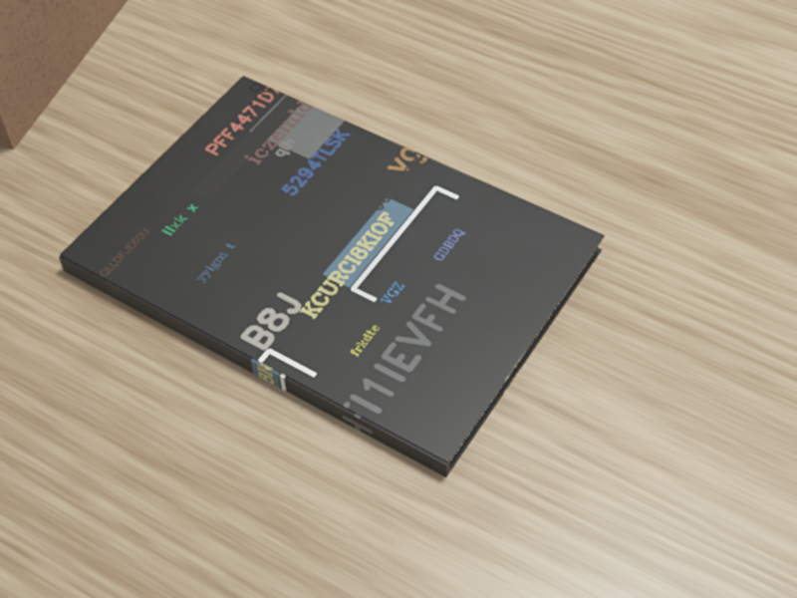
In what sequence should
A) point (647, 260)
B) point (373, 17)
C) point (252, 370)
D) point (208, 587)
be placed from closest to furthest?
point (208, 587), point (252, 370), point (647, 260), point (373, 17)

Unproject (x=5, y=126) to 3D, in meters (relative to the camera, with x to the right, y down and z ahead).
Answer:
(-0.174, -0.076, 0.545)

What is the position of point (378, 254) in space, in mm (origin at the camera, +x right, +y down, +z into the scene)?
(-8, -18, 504)

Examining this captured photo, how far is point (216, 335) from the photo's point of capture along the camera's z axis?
480 millimetres

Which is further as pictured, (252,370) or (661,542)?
(252,370)

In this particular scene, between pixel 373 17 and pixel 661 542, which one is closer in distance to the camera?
pixel 661 542

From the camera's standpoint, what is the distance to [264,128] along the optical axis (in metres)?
0.549

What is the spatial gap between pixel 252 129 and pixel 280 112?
1.6 cm

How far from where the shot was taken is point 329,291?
49.2 centimetres

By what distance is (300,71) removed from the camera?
586 millimetres

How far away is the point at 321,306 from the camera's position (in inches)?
19.21

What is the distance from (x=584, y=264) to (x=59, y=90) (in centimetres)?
26.2

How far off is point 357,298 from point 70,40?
203 mm

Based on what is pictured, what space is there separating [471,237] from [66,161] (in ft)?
0.615

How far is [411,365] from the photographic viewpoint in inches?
18.51

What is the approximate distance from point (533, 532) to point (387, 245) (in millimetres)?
136

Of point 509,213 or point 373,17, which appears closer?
point 509,213

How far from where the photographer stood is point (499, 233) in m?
0.510

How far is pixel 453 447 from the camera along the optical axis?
1.470ft

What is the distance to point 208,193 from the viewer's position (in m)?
0.525

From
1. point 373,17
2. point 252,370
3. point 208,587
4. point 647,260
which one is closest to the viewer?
point 208,587

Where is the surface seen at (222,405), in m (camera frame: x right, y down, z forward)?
(-0.067, 0.041, 0.472)

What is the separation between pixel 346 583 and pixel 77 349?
0.486ft
